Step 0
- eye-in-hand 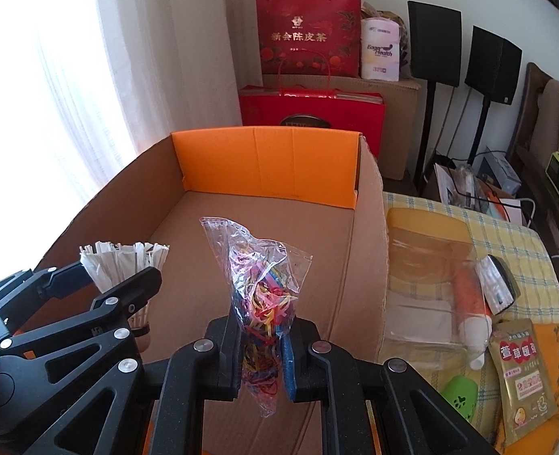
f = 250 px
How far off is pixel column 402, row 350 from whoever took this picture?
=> 17.1 cm
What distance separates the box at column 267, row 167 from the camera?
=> 28.3 cm
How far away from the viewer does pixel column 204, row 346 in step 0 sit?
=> 7.2 cm
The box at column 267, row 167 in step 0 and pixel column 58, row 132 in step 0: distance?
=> 27.4 cm
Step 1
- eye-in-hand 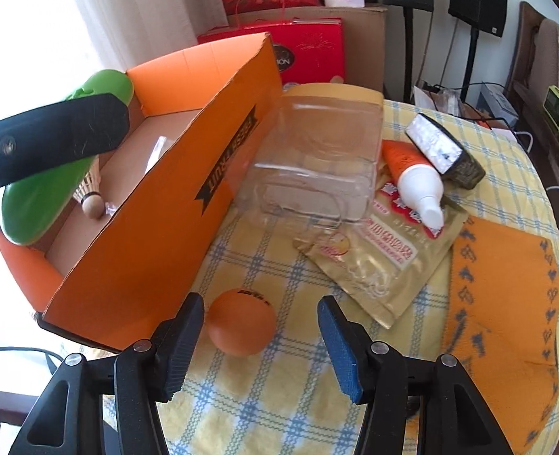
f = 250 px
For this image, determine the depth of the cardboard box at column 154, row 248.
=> 11.3 cm
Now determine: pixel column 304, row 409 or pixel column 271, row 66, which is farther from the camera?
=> pixel column 271, row 66
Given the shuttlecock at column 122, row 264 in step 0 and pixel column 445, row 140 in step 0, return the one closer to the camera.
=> the shuttlecock at column 122, row 264 in step 0
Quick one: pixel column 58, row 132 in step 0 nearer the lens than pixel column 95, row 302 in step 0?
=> nope
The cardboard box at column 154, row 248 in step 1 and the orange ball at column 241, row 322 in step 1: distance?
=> 5.7 cm
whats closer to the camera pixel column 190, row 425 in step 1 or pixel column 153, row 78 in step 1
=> pixel column 190, row 425 in step 1
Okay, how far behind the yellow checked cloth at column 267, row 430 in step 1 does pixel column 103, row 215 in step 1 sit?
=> 11.7 cm
